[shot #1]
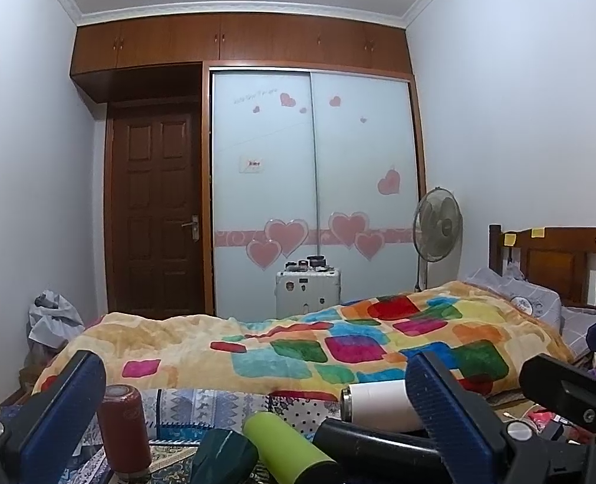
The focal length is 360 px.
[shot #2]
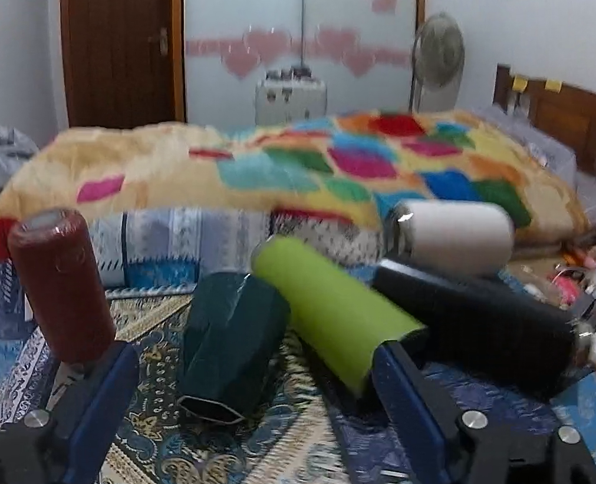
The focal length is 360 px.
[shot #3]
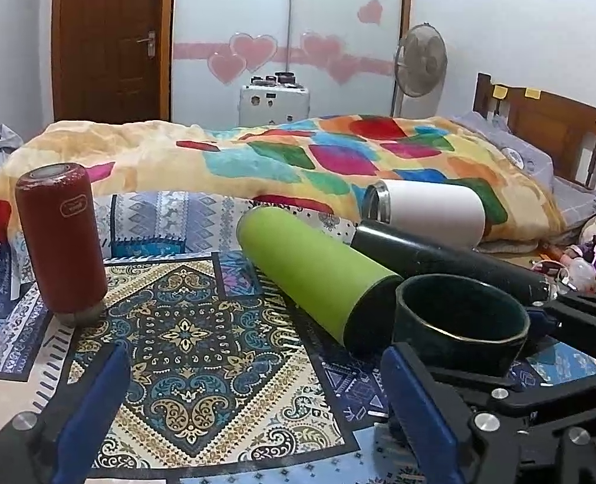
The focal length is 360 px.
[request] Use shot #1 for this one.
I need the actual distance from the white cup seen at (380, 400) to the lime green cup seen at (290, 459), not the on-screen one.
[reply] 0.173 m
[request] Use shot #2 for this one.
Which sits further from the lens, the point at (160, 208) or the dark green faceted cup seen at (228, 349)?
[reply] Farther: the point at (160, 208)
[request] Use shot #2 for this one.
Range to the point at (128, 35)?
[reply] It's about 2.078 m away.
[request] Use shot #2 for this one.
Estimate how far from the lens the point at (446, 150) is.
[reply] It's 0.955 m away.
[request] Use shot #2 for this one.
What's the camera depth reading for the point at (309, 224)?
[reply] Roughly 0.588 m from the viewpoint.
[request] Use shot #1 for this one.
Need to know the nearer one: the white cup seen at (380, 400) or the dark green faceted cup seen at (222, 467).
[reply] The dark green faceted cup is closest.
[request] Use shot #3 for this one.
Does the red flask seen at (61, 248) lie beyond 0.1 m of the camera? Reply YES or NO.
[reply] YES.
